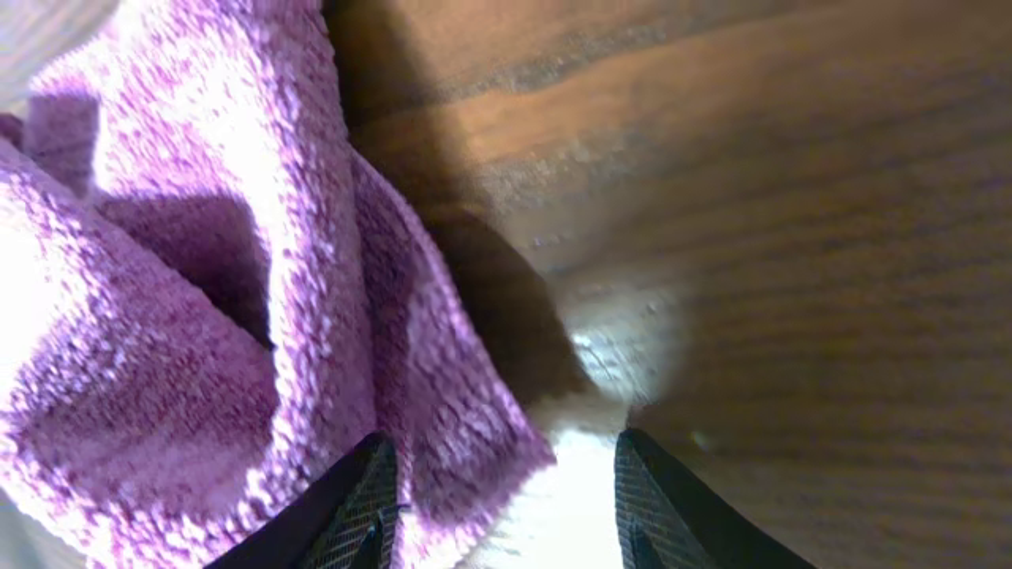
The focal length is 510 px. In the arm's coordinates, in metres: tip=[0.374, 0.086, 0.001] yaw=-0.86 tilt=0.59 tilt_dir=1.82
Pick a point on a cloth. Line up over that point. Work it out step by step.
Cloth: at (192, 316)
Going straight down, the gripper lands at: (507, 464)
Offset right in the image ≈ -0.069 m
Offset up in the image ≈ 0.024 m
Image right, in the arm's axes = (cos(yaw), sin(yaw)) = (cos(-0.86), sin(-0.86)) = (0.652, -0.758)
Image up, in the arm's axes = (-sin(yaw), cos(yaw)) = (0.758, 0.652)
Move = offset right * image right + offset up * image up = -0.069 * (0.652, -0.758) + 0.024 * (0.758, 0.652) = (-0.027, 0.068) m
New position = tip + move = (0.374, 0.086) + (-0.027, 0.068) = (0.347, 0.154) m
Distance to move = sqrt((-0.027)^2 + 0.068^2) = 0.073 m
Lined up to begin with (within 0.02 m)? 0.073 >= 0.02, so no
